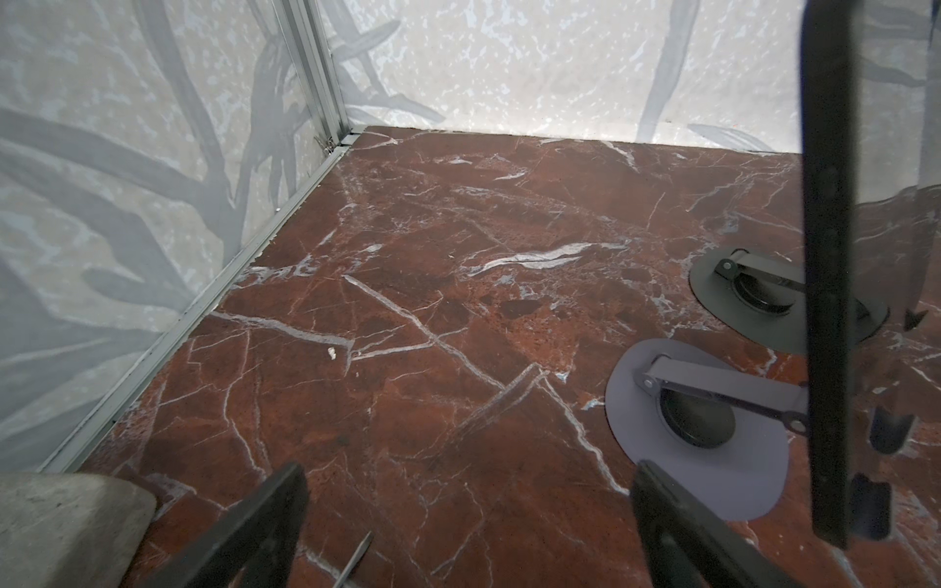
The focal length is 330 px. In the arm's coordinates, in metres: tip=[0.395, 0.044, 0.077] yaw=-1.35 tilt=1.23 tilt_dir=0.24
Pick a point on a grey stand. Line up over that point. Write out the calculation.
Grey stand: at (733, 474)
Spot straight below the gripper: (472, 534)
Offset right in the image ≈ 0.122 m
Offset up in the image ≈ 0.020 m
Image right, in the arm's axes = (cos(yaw), sin(yaw)) = (cos(-1.35), sin(-1.35)) = (0.219, -0.976)
Image up, in the arm's axes = (-sin(yaw), cos(yaw)) = (0.976, 0.219)
Move = offset right * image right + offset up * image up = 0.122 * (0.219, -0.976) + 0.020 * (0.976, 0.219) = (0.046, -0.115) m
New position = tip + move = (0.395, 0.044) + (0.046, -0.115) = (0.441, -0.071) m
Distance to move = sqrt(0.046^2 + (-0.115)^2) = 0.124 m
Already lined up (within 0.02 m)? 0.124 >= 0.02, so no
